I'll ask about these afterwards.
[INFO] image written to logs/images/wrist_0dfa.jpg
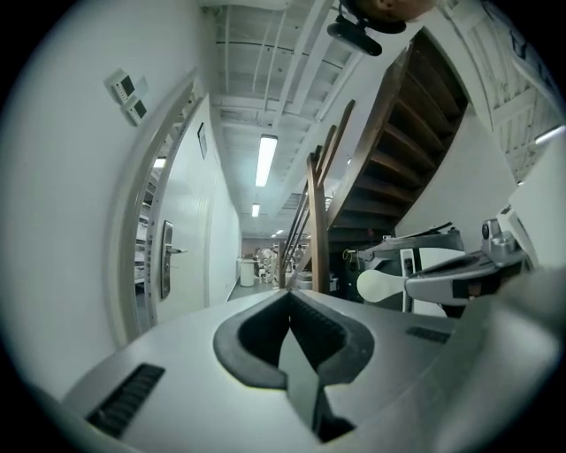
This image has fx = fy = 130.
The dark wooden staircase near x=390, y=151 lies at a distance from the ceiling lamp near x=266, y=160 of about 145.2 cm.
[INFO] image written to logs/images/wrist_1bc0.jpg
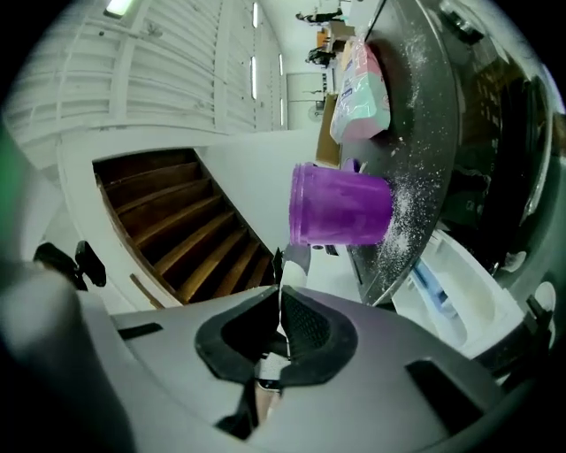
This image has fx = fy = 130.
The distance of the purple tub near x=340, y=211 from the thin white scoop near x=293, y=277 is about 11.7 cm.
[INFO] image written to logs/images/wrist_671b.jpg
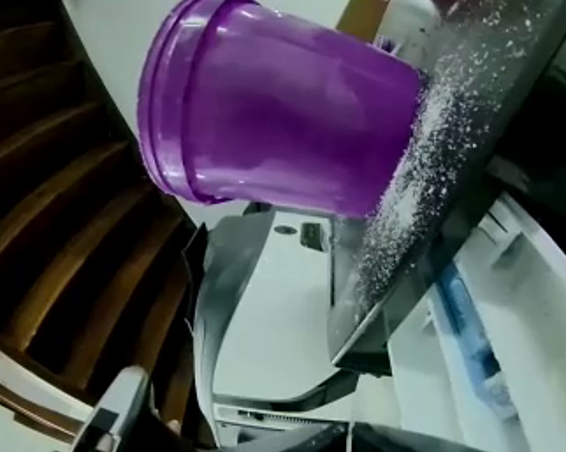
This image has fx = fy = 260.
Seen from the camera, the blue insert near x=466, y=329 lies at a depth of 12.7 cm.
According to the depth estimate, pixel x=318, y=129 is 16.3 cm from the camera.
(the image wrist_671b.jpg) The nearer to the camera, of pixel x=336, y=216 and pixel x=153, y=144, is pixel x=153, y=144.
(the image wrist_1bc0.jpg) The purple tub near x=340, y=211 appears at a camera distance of 18.7 cm.
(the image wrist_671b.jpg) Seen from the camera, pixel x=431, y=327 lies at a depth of 18.8 cm.
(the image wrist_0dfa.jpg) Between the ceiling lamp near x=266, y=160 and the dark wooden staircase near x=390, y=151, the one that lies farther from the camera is the ceiling lamp.
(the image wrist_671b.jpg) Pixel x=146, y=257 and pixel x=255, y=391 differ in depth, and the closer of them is pixel x=255, y=391.
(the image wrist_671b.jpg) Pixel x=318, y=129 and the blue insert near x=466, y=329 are 15.4 cm apart.
